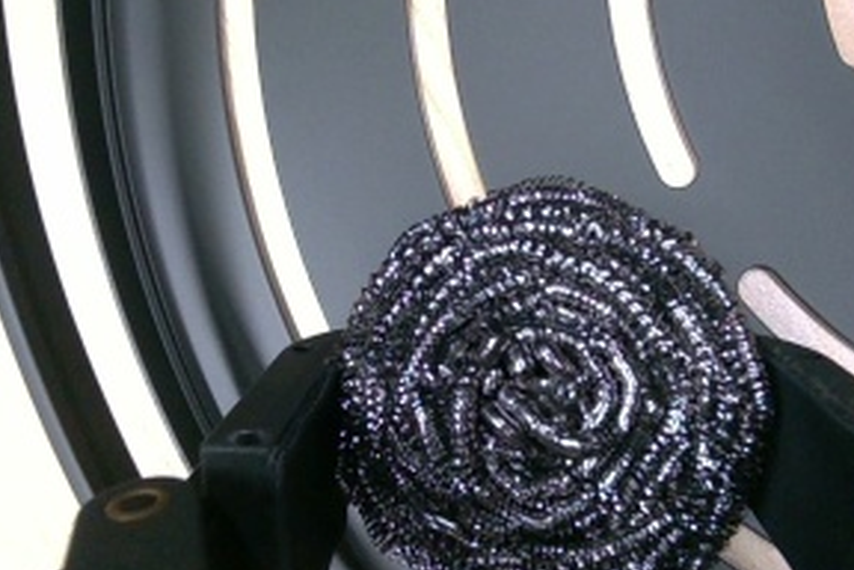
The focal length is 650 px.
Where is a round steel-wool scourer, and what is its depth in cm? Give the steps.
Location: (558, 399)
Opposite edges: (352, 313), (742, 508)
Span in the image = sqrt((742 - 352)^2 + (508 - 313)^2) = 436 px
True span ≈ 5.5 cm
Depth = focal length * true span / span in the image = 650 * 5.5 / 436 = 8.2 cm
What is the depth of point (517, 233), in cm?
7.9
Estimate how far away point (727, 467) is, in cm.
8.0
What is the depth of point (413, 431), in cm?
8.0
